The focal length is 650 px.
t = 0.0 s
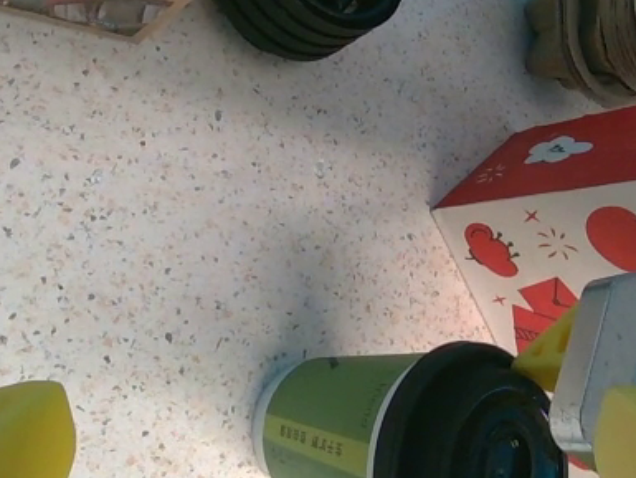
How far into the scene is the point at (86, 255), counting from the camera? 26.6 centimetres
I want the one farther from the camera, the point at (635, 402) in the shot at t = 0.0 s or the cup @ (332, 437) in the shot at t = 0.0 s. the cup @ (332, 437) in the shot at t = 0.0 s
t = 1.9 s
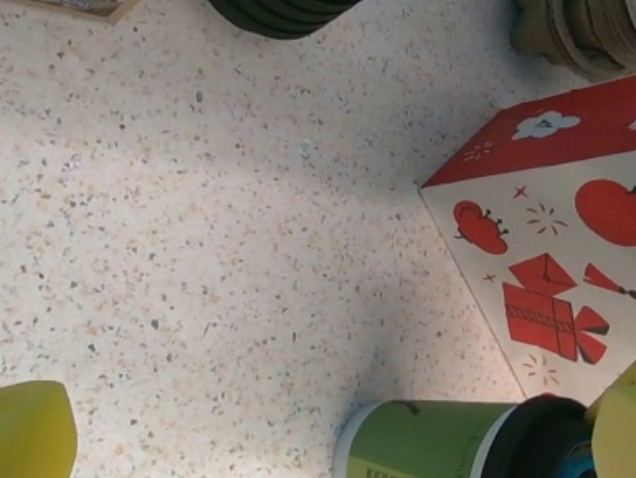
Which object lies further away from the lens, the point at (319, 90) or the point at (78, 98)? the point at (319, 90)
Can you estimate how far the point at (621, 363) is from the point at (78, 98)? 31.0 centimetres
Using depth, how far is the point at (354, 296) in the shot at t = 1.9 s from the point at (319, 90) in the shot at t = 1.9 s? 11.2 centimetres
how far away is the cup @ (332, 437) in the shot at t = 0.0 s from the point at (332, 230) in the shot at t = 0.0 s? 12.5 centimetres
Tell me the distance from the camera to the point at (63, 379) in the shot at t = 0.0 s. 25.8 centimetres
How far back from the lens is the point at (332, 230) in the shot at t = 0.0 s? 34.3 centimetres
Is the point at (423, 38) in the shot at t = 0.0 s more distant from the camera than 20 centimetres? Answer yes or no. yes
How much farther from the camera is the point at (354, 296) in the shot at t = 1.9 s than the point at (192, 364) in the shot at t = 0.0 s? 5.7 centimetres
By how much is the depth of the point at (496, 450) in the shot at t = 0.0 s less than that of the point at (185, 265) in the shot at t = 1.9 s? 6.6 centimetres
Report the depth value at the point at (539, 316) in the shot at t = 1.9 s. 38.1 centimetres
